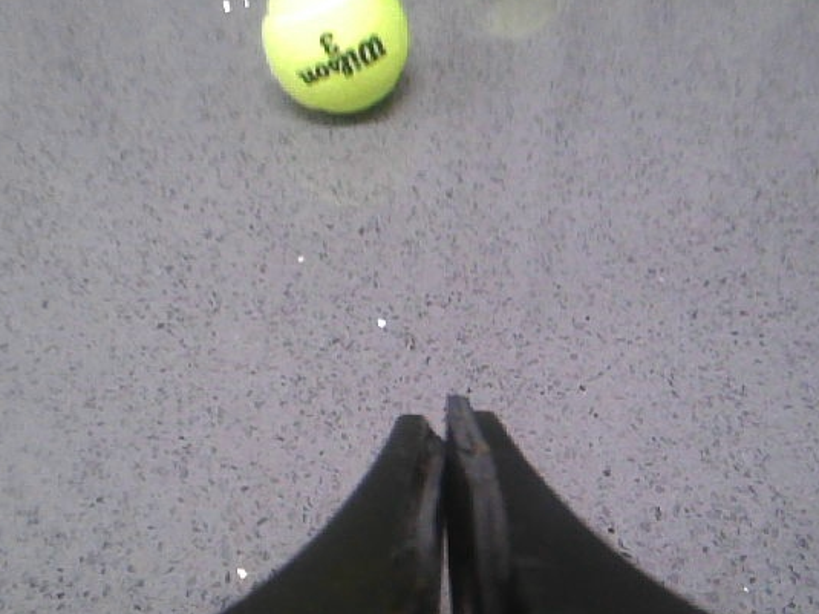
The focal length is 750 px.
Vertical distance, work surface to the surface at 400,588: 160 mm
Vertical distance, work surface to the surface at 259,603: 163 mm
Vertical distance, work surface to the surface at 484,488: 146 mm
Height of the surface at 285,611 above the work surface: 164 mm
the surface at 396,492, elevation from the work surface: 145 mm
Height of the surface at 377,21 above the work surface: 50 mm
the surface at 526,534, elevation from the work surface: 153 mm
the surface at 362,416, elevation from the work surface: 0 mm
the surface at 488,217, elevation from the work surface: 0 mm
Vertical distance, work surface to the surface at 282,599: 162 mm
